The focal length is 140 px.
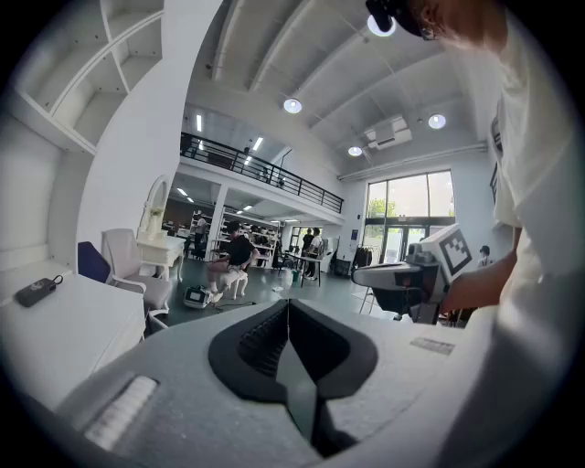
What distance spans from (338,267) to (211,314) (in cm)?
532.1

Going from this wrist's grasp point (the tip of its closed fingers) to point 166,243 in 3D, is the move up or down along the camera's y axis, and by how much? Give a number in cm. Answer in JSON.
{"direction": "down", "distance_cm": 9.1}

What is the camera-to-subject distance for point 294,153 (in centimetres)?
504.7

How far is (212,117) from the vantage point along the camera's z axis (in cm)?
372.5

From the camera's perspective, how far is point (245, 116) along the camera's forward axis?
367.5 centimetres

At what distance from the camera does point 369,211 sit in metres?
5.648

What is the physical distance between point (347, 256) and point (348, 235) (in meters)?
0.945

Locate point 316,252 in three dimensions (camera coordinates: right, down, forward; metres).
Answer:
(0.875, 0.653, 4.222)

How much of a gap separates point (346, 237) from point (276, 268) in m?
3.440

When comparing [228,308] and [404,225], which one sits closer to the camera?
[228,308]

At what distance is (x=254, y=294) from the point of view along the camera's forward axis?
2.408m

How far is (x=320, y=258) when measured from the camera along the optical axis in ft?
13.828

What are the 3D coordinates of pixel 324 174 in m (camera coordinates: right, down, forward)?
(1.633, -2.602, 5.840)

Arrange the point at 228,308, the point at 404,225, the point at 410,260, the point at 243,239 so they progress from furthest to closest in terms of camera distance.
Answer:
1. the point at 404,225
2. the point at 243,239
3. the point at 228,308
4. the point at 410,260

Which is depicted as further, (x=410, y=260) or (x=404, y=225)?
(x=404, y=225)

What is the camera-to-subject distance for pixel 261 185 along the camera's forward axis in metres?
4.254

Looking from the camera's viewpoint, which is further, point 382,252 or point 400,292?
point 382,252

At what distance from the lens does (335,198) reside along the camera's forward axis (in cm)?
614.4

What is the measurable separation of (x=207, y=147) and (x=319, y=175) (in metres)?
4.405

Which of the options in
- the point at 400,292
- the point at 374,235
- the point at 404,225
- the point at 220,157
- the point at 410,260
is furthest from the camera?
the point at 374,235

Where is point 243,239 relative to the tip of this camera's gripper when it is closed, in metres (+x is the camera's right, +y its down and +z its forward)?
(-0.700, 0.072, 1.955)

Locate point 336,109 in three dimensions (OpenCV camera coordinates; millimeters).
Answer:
(1493, -3803, 3312)

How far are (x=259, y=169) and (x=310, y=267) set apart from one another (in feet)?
11.893

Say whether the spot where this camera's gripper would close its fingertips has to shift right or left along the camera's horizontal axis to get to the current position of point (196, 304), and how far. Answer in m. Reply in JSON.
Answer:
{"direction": "left", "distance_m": 1.116}

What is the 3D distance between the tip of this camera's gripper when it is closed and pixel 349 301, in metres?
3.490

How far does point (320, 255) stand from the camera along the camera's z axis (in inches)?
166.07

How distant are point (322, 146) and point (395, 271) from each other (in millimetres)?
6321
